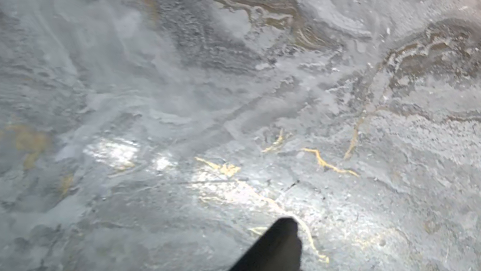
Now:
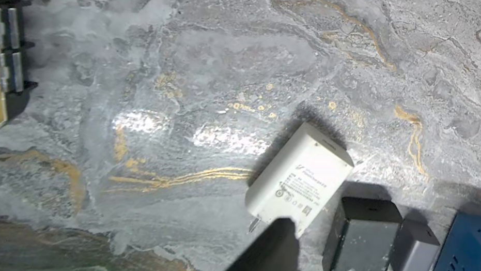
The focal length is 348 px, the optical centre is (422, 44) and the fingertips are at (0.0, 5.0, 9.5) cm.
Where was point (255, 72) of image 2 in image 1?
[169, 268]
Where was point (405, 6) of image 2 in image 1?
[348, 198]
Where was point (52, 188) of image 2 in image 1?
out of view
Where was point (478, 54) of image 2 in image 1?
[425, 244]
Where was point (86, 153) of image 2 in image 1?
out of view
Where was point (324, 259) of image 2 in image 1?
out of view
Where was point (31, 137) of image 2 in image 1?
out of view
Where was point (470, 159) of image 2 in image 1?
out of view
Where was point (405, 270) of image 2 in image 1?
out of view
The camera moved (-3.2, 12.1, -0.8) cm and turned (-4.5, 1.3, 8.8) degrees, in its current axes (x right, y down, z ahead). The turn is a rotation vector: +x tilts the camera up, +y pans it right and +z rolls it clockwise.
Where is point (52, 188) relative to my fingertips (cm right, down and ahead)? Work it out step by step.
Same point in image 1: out of view, so can't triangulate
Depth by eye ~ 20.3 cm
Right of the camera ~ -21.7 cm
Down from the camera ~ 7.9 cm
From the fingertips = (right, down, depth) - fingertips = (-21.7, 7.9, 20.3) - (0.0, 5.0, 9.5) = (-21.7, 2.9, 10.8) cm
Between the fingers? no
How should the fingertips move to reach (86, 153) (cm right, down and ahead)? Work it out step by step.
Same point in image 1: out of view, so can't triangulate
Depth by eye ~ 20.6 cm
Right of the camera ~ -20.0 cm
Down from the camera ~ 6.1 cm
From the fingertips = (right, down, depth) - fingertips = (-20.0, 6.1, 20.6) - (0.0, 5.0, 9.5) = (-20.0, 1.1, 11.1) cm
Between the fingers? no
